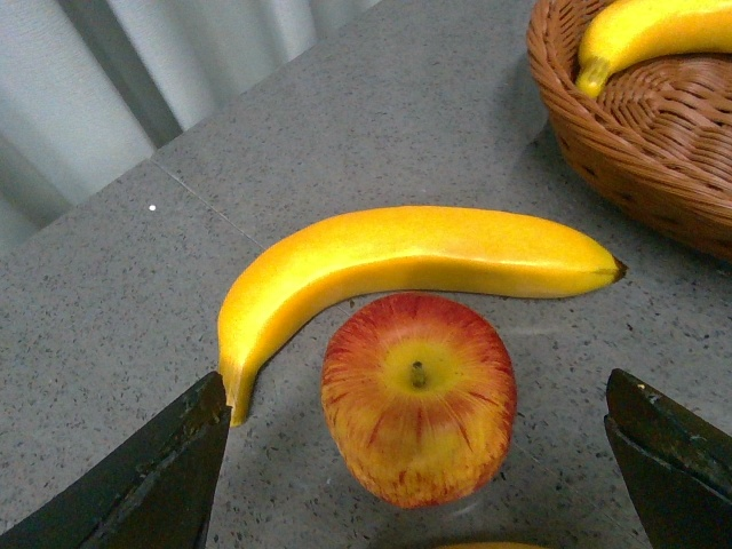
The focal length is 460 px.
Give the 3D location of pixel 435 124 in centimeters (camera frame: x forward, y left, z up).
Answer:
(31.1, -4.7, 10.7)

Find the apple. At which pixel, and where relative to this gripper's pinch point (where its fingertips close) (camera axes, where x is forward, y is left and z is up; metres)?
(418, 395), offset (0.038, -0.007, -0.014)

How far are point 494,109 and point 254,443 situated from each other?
0.258m

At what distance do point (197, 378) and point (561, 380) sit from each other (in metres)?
0.171

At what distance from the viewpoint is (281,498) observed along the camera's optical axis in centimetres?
18.7

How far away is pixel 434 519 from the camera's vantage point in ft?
0.575

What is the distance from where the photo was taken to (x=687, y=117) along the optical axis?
10.16 inches

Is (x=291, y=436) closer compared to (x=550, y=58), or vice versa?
(x=291, y=436)

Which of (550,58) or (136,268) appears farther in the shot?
(136,268)

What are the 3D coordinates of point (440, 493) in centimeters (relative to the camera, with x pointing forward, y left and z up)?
(14.2, -2.3, -6.6)

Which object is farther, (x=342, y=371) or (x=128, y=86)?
(x=128, y=86)

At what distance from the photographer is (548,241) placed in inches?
7.95

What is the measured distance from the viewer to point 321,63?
0.380m

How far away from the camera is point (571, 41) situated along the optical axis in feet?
0.884

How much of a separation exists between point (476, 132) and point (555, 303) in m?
0.137

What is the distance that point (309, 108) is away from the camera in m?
0.345

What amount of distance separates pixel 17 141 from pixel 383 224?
25.8 centimetres

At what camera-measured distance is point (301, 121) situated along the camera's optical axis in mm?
337
